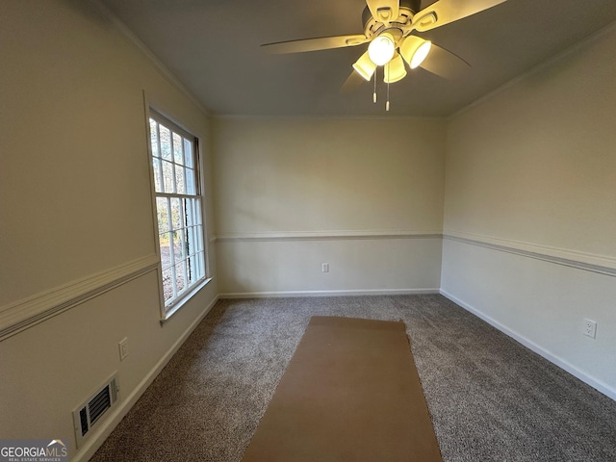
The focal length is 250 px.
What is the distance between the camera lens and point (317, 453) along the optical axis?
125 centimetres

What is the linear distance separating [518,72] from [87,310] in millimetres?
3507

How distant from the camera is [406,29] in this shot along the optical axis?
1272mm

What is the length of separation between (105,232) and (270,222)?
2034mm

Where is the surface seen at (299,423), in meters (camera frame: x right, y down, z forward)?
(-0.05, 1.09, 1.43)

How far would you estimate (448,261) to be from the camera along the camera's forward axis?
3.35 meters

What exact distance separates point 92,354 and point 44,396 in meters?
0.26

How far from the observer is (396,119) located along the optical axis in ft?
10.7

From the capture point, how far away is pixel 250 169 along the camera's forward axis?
3.24 meters

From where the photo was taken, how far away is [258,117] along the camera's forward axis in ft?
10.4

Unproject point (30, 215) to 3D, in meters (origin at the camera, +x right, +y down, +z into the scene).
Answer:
(-1.12, -0.06, 1.01)

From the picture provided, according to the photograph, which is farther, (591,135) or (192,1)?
(591,135)

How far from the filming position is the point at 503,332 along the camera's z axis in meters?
2.43

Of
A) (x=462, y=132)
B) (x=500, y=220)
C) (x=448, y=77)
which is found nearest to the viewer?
(x=448, y=77)

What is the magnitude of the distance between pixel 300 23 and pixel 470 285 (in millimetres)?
3044

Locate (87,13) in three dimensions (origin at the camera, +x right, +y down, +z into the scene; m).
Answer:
(-1.15, -1.13, 1.31)

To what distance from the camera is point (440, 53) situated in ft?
4.57

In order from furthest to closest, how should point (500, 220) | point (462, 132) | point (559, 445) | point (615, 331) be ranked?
point (462, 132) → point (500, 220) → point (615, 331) → point (559, 445)

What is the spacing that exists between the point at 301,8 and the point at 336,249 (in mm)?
2522

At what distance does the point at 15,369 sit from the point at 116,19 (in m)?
1.85

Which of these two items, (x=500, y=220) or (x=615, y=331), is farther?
(x=500, y=220)

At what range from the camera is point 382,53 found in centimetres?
125

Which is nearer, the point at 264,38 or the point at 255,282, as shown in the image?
the point at 264,38
